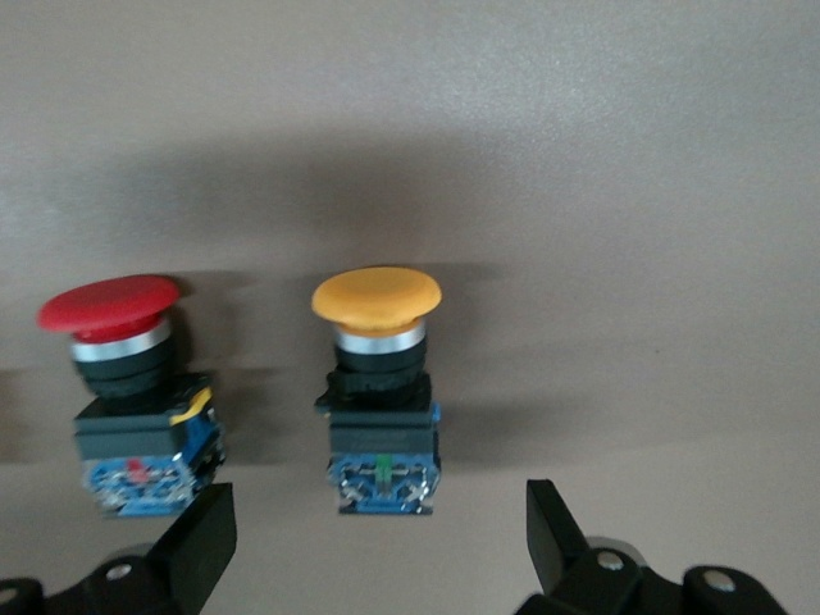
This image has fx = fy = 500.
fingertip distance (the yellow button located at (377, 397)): 3.3 centimeters
